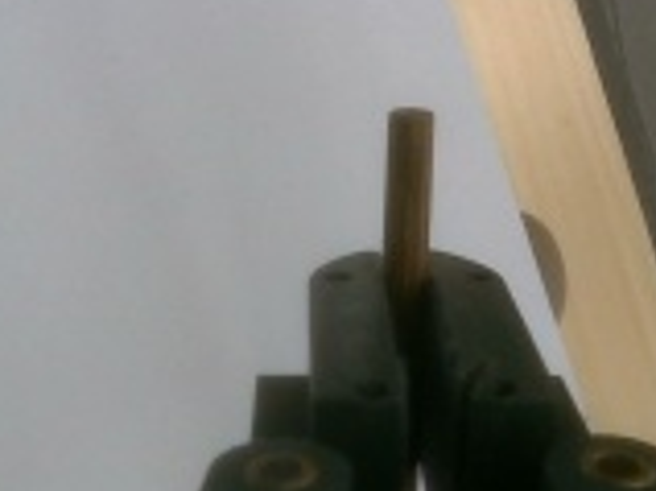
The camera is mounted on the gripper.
### How far from the camera would you say pixel (x=84, y=101) is? (Unit: millimetres) Just the number.
208

### What's the distance from my viewpoint to pixel (x=63, y=208)? (Unit: millimetres) Just the number.
202

### For this image, is pixel (x=451, y=43) less than 600 millimetres away from the camera? Write 1 for yes and 0 for no.
1

### depth of pixel (x=369, y=191)
(Unit: millimetres) Just the number.
257

### how far apart pixel (x=451, y=43) and pixel (x=369, y=460)
(Unit: millimetres) Just the number.
225

